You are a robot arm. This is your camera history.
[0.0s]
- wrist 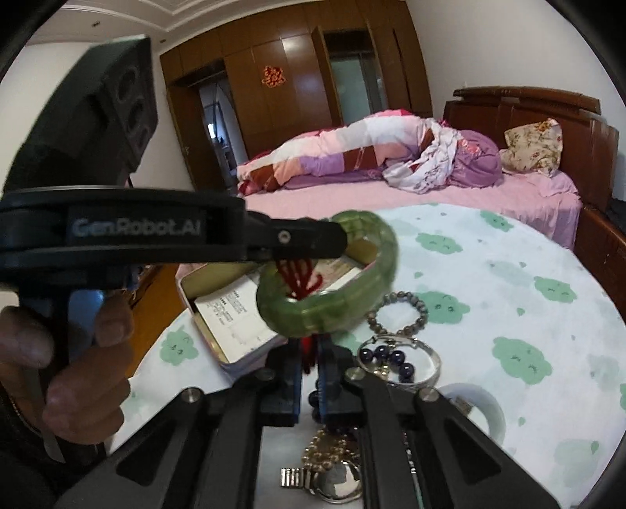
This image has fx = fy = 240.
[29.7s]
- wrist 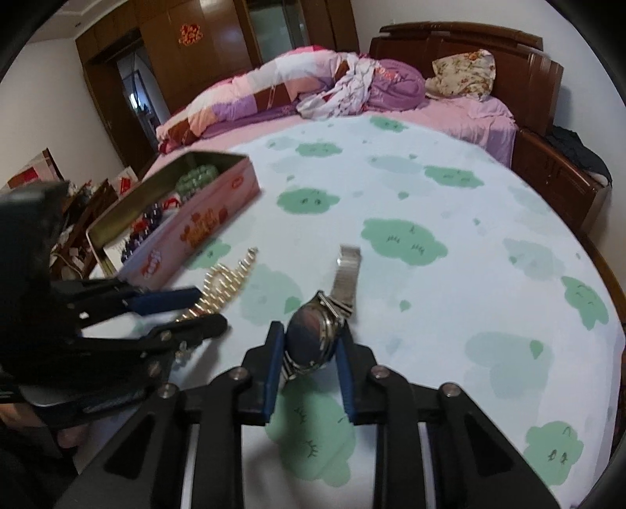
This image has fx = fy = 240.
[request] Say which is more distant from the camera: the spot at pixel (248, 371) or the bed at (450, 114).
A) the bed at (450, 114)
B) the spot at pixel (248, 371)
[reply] A
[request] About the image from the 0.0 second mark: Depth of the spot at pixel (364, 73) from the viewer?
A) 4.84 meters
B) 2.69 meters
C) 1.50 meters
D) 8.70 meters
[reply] B
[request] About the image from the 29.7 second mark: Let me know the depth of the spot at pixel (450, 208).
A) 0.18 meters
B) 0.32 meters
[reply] A
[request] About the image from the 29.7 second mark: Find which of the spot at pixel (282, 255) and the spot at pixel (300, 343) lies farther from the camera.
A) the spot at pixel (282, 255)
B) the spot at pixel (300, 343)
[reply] A
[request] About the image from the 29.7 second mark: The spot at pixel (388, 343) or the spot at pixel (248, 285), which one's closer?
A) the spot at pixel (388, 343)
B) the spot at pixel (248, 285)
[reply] A
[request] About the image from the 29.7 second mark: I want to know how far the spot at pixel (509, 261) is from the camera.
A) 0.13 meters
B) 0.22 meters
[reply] A
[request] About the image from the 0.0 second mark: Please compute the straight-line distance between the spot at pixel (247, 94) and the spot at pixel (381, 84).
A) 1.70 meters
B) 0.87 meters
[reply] A
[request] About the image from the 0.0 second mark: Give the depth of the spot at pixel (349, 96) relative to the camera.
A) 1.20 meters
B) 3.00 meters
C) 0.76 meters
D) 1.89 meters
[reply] B
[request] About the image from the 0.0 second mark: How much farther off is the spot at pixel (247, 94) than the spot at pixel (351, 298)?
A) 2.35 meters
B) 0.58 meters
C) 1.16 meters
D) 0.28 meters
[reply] A
